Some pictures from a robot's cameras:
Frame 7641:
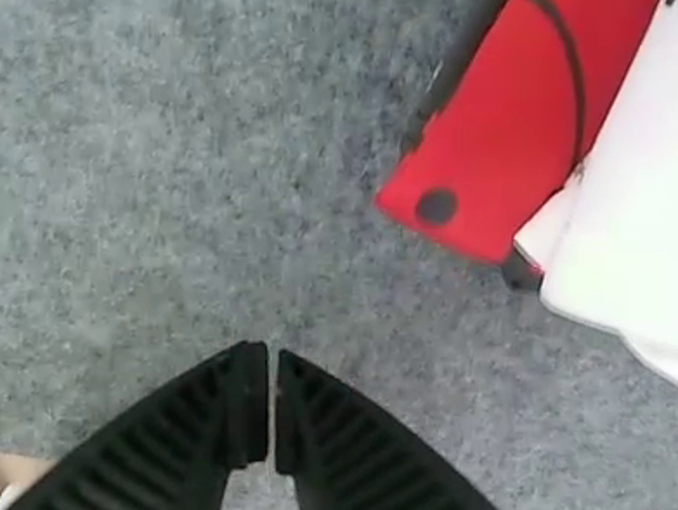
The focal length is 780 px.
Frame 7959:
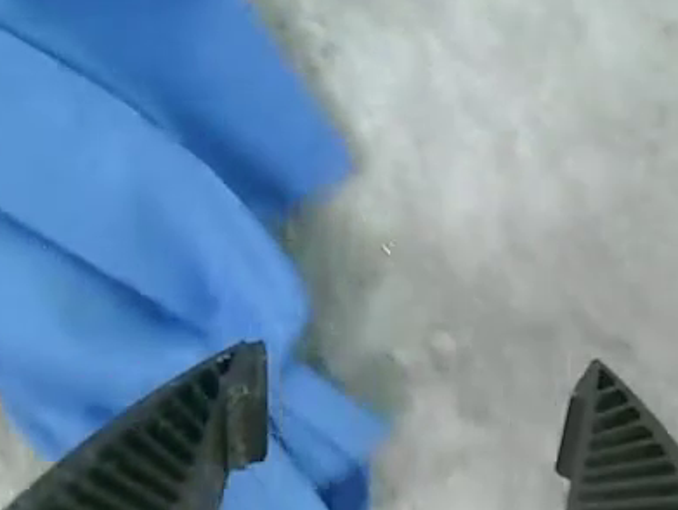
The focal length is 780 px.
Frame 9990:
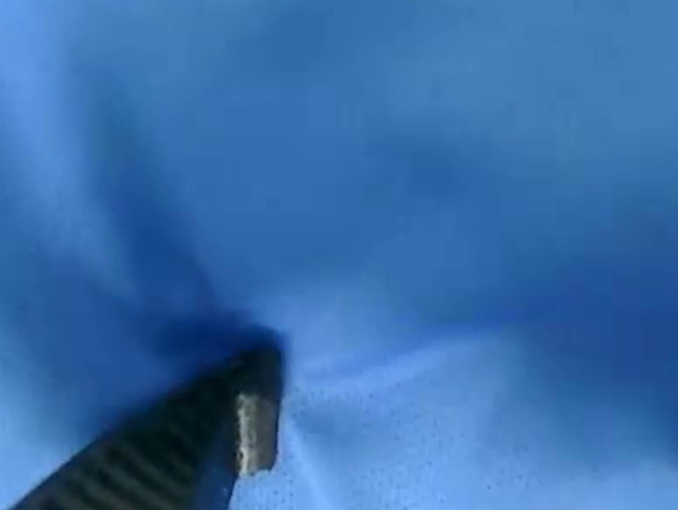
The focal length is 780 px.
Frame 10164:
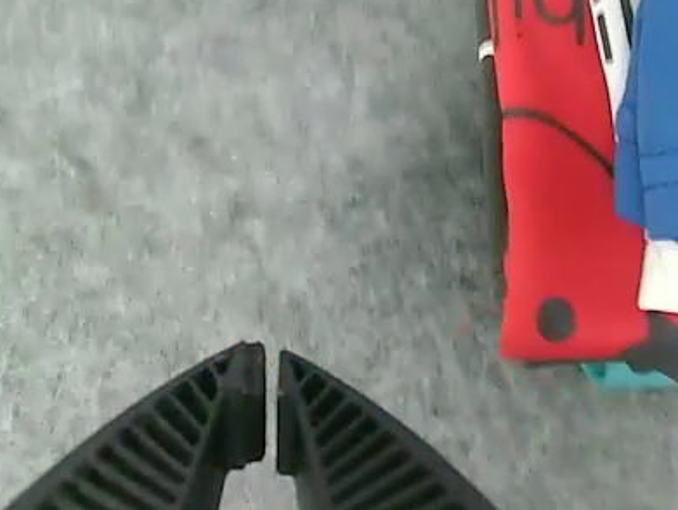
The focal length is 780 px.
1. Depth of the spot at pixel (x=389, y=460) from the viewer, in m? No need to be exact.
0.10 m.
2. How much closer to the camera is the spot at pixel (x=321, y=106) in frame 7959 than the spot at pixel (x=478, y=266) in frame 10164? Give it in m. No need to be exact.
0.03 m.
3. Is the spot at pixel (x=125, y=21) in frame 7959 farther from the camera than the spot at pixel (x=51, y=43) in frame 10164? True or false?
False.
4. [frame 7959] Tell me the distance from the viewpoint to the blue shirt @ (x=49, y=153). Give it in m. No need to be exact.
0.19 m.
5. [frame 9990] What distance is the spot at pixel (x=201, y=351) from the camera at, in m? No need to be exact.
0.13 m.
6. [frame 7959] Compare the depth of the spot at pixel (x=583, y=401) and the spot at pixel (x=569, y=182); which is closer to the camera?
The spot at pixel (x=583, y=401).
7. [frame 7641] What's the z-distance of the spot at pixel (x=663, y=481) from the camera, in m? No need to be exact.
0.27 m.
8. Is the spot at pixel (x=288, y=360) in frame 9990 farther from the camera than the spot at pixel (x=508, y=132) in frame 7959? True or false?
False.
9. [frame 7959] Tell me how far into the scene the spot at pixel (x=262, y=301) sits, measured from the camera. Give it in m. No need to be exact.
0.20 m.
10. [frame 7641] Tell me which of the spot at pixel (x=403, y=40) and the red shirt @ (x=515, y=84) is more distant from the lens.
The spot at pixel (x=403, y=40).
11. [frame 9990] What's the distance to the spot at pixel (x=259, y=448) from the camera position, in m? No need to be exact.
0.12 m.
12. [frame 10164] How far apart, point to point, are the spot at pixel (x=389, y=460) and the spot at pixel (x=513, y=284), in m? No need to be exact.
0.09 m.
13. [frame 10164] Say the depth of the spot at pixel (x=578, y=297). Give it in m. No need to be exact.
0.18 m.
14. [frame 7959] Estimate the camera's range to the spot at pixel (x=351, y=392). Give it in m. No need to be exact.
0.22 m.
